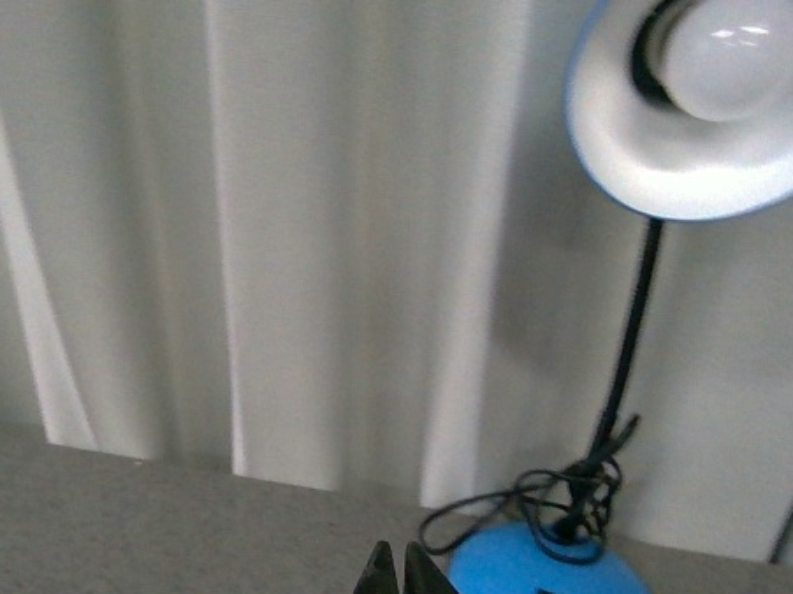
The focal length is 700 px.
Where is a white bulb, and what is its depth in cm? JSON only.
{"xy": [727, 51], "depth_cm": 26.0}
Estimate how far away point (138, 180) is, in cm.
50.7
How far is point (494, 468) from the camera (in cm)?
53.6
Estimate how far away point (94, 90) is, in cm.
45.8
